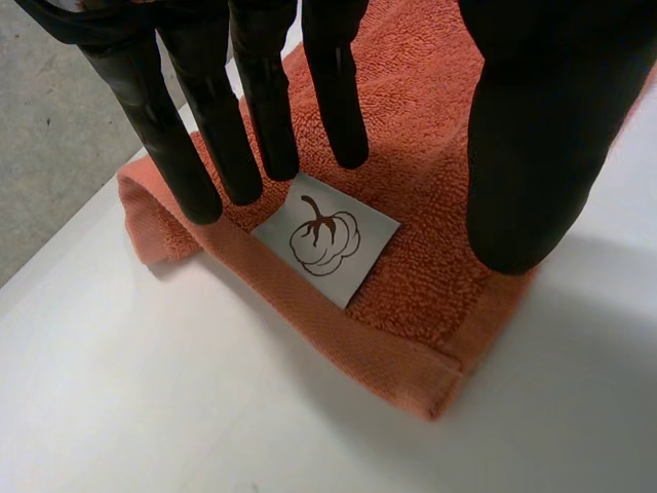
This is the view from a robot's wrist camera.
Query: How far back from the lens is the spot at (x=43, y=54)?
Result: 47.9 centimetres
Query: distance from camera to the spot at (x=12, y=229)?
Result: 50.9 centimetres
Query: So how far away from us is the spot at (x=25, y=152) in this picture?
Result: 49.3 centimetres
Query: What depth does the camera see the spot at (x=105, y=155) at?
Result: 54.1 centimetres
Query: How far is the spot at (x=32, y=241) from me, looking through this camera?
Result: 52.2 centimetres
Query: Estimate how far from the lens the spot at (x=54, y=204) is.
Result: 52.4 centimetres
